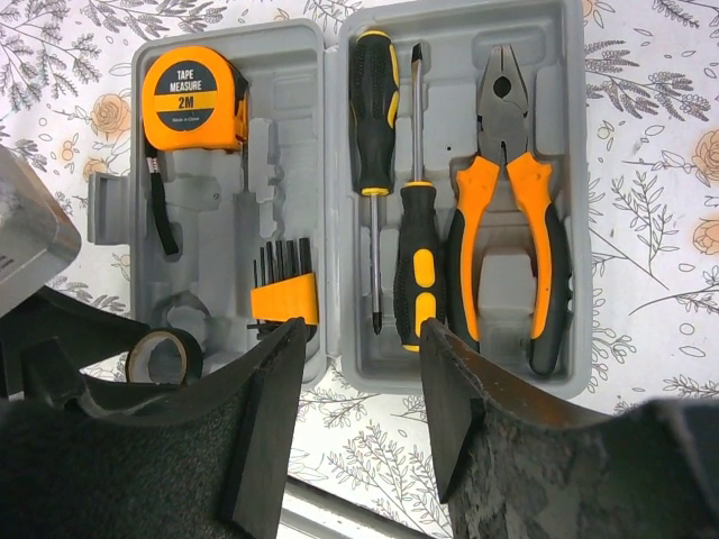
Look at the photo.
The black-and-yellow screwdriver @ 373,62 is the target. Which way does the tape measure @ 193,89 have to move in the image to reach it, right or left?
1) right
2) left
1
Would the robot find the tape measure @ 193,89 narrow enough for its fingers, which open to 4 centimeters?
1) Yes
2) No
2
